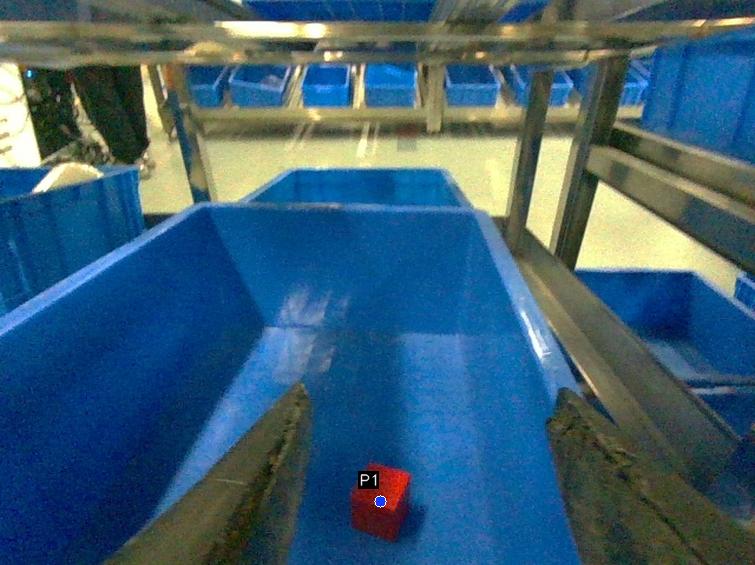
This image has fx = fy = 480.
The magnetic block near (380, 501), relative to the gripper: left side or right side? Left.
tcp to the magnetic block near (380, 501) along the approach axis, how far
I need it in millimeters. 137 millimetres.
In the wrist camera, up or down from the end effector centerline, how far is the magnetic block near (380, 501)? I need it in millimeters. Down 221 millimetres.
